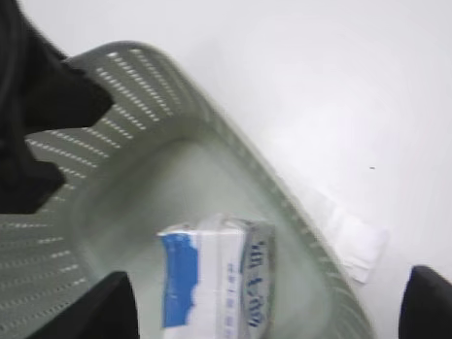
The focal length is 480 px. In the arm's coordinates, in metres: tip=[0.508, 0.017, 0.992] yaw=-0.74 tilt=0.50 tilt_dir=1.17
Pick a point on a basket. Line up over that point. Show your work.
Basket: at (284, 241)
Where the gripper would land: (322, 256)
Offset right in the picture ≈ -0.027 m
Offset up in the picture ≈ 0.010 m
Picture right, in the arm's axes = (cos(yaw), sin(yaw)) = (cos(-0.74), sin(-0.74)) = (0.738, -0.674)
Picture up, in the arm's axes = (-sin(yaw), cos(yaw)) = (0.674, 0.738)
Move = offset right · picture right + offset up · picture up = -0.027 · (0.738, -0.674) + 0.010 · (0.674, 0.738) = (-0.013, 0.026) m
Target = tip + move = (0.508, 0.017) + (-0.013, 0.026) = (0.495, 0.043) m
Length of the move = √((-0.013)² + 0.026²) = 0.029 m
Lined up before the move (within 0.02 m)? 0.029 ≥ 0.02, so no
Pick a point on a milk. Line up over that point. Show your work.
Milk: at (216, 299)
Where the gripper would land: (322, 256)
Offset right in the picture ≈ -0.050 m
Offset up in the picture ≈ -0.018 m
Picture right, in the arm's axes = (cos(yaw), sin(yaw)) = (cos(-0.74), sin(-0.74)) = (0.738, -0.674)
Picture up, in the arm's axes = (-sin(yaw), cos(yaw)) = (0.674, 0.738)
Move = offset right · picture right + offset up · picture up = -0.050 · (0.738, -0.674) + (-0.018) · (0.674, 0.738) = (-0.049, 0.020) m
Target = tip + move = (0.508, 0.017) + (-0.049, 0.020) = (0.459, 0.037) m
Length of the move = √((-0.049)² + 0.020²) = 0.053 m
Lined up before the move (within 0.02 m)? 0.053 ≥ 0.02, so no
